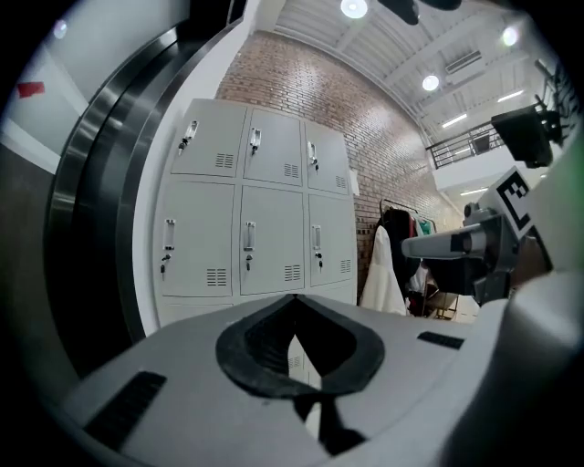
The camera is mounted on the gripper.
I want to know how far the point at 355,161 is from the camera. Measure in m. 1.392 m
Distance from the point at 390,271 to the point at 360,223 (m)? 0.558 m
From where this photo was taken, how far away is the point at 357,185 (m)? 1.352 m
Can you estimate how far the point at 393,286 is from the point at 318,283 (m)? 0.756 m
Does the point at 360,223 appear closer to the camera than the point at 390,271 in this picture? no
Which of these is closer to the viewer: the point at 318,283 or the point at 393,286? the point at 318,283
Tell me the distance from the camera to the point at 176,165. Measure in m. 0.400 m
Checking: how far is the point at 357,185 from the point at 176,165 (m)? 1.494 m
